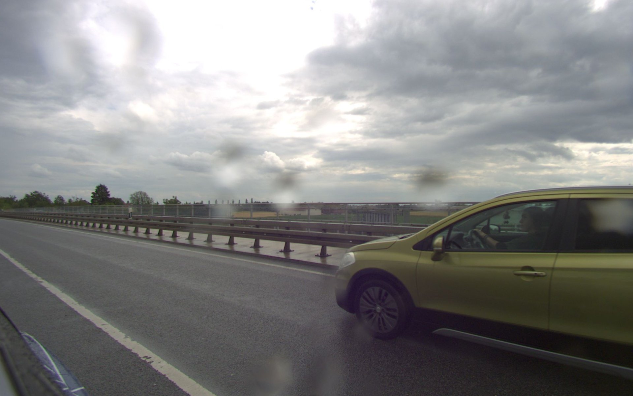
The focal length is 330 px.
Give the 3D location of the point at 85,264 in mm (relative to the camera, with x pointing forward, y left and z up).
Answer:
(8132, 5578, -1630)

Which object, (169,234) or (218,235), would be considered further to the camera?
(169,234)

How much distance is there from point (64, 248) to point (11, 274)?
16.2ft

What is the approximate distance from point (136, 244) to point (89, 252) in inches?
69.6

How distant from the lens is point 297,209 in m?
13.2

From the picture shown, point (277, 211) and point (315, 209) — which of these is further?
point (277, 211)

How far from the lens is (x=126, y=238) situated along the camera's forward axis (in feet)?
47.5

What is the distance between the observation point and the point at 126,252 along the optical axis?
10098 millimetres

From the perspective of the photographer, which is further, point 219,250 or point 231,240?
point 231,240

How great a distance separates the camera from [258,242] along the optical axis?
37.0 feet

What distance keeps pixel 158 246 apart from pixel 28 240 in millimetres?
7780

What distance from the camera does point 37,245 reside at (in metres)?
12.4

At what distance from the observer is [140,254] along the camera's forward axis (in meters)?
9.74

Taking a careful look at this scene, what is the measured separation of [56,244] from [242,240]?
290 inches

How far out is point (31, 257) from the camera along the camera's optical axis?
926cm

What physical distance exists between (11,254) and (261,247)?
744cm

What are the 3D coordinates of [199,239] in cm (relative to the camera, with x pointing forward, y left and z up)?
(1245, 423, -158)

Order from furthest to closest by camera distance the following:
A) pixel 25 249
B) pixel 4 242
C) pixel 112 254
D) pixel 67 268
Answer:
pixel 4 242
pixel 25 249
pixel 112 254
pixel 67 268

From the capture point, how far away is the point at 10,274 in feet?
23.5

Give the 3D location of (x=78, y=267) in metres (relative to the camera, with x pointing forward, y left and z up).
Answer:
(7.86, 5.57, -1.63)

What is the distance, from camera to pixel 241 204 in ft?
51.6

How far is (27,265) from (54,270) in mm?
1438

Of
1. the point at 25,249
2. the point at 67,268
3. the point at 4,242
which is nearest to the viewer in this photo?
the point at 67,268
